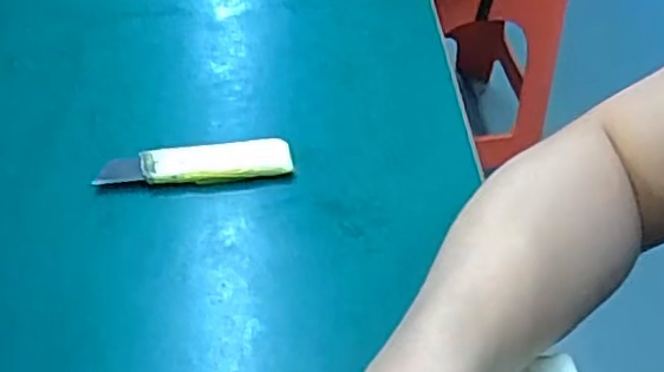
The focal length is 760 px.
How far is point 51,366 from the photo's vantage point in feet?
1.12

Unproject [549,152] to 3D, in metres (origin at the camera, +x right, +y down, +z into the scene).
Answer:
(0.106, -0.016, 0.370)

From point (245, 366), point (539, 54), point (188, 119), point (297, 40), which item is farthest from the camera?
point (539, 54)

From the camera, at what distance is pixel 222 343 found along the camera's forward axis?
0.35 m

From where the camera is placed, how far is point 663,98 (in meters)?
0.36

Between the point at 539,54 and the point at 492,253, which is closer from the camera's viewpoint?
the point at 492,253

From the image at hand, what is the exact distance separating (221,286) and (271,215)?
0.168 ft

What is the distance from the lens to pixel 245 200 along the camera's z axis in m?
0.41

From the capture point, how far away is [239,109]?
0.46m

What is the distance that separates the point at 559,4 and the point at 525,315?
98.9 cm

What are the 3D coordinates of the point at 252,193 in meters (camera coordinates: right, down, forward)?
(-0.044, 0.004, 0.416)

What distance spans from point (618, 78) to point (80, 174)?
2281mm

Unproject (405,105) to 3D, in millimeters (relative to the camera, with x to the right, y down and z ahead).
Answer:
(46, -51, 479)

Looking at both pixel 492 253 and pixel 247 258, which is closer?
pixel 492 253

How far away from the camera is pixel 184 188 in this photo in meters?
0.41

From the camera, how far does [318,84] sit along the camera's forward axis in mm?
482

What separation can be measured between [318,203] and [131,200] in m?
0.10

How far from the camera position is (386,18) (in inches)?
20.92

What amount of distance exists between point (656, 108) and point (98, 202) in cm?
28.7

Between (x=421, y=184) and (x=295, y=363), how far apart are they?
13.7cm

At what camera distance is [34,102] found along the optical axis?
1.499 feet

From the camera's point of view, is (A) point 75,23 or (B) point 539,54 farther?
(B) point 539,54

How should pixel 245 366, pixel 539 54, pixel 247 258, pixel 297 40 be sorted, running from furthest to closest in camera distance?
pixel 539 54 → pixel 297 40 → pixel 247 258 → pixel 245 366
